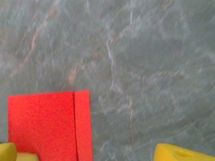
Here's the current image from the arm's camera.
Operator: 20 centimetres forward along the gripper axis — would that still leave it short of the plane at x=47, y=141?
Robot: Nope.
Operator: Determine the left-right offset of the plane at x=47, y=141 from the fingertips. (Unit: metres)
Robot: left by 0.042
